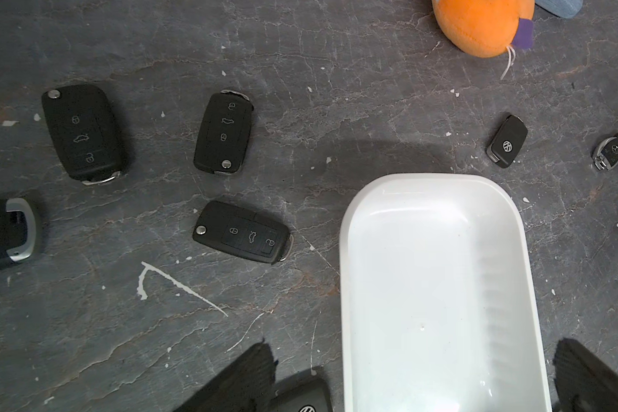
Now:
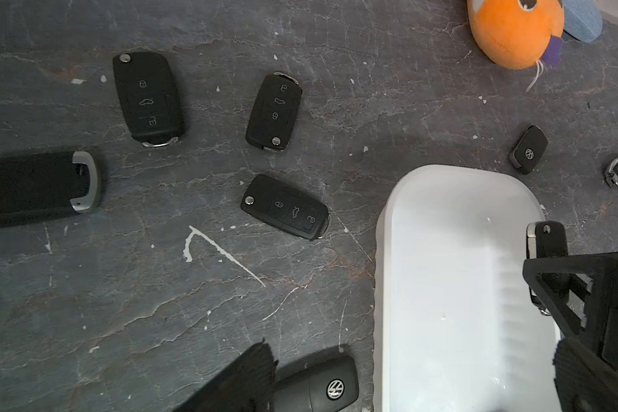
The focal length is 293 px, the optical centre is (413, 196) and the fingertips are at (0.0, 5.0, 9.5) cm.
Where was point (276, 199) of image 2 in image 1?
[230, 225]
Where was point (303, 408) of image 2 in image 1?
out of view
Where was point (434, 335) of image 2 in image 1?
[412, 346]
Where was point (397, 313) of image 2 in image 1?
[364, 330]
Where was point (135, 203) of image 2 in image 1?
[81, 245]
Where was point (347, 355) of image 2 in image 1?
[319, 378]
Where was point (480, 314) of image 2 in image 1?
[463, 320]
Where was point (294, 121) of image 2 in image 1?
[248, 139]
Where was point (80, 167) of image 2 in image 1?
[17, 215]
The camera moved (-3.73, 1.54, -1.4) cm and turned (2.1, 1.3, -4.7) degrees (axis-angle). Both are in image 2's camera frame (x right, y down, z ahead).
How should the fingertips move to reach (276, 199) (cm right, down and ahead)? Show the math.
In image 1: (230, 225)
Lens distortion: small
Corrected for the turn = (230, 225) rotated by (-2.1, -1.3, 4.7) degrees = (218, 221)
Parallax in x = 218 - 276 = -58 px
Pixels from centre = 218 - 413 = -195 px
Depth = (focal length * move right - pixels from centre * move ahead) / parallax = (293 * (-3.73) - (-195) * (-1.4)) / (-58) = (-1092.89 - 273) / (-58) = -1365.89 / (-58) = 23.5 cm
Right of the camera = (x - centre x) * depth / focal length = (276 - 413) * 23.5 / 293 = -11.0 cm
Down from the camera = (y - centre y) * depth / focal length = (199 - 196) * 23.5 / 293 = 0.2 cm
From the fingertips = (right, down, depth) - fingertips = (-11.0, 0.2, 23.5) - (0.0, 5.0, 9.5) = (-11.0, -4.8, 14.0) cm
Between the fingers? no
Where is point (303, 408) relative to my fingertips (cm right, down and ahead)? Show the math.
In image 1: out of view, so can't triangulate
Depth ~ 21.2 cm
Right of the camera ~ -8.0 cm
Down from the camera ~ 14.4 cm
From the fingertips = (right, down, depth) - fingertips = (-8.0, 14.4, 21.2) - (0.0, 5.0, 9.5) = (-8.0, 9.4, 11.7) cm
Between the fingers? no
